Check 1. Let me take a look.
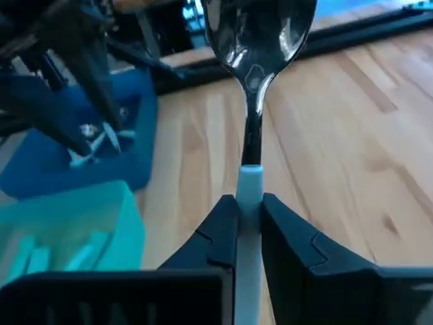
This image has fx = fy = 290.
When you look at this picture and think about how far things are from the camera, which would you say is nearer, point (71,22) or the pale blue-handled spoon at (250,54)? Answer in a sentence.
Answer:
The pale blue-handled spoon at (250,54) is nearer.
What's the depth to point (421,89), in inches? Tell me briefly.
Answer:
15.8 inches from the camera.
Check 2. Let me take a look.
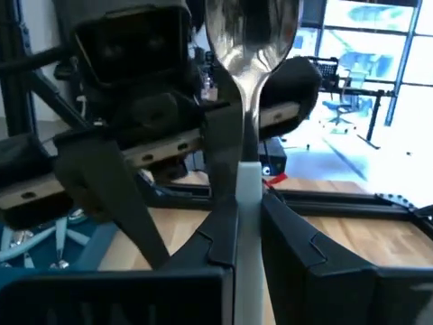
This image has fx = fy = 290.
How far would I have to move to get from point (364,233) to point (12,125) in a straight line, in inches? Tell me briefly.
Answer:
Around 25.0 inches.
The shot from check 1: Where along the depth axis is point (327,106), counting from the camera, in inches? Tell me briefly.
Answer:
16.8 inches from the camera.
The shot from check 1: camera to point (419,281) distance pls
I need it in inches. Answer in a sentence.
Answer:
Its depth is about 1.3 inches.
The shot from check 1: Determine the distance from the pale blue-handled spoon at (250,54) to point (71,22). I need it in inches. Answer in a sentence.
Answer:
That's roughly 5.1 inches.
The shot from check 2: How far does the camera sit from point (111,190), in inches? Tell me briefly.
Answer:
Estimated at 5.1 inches.
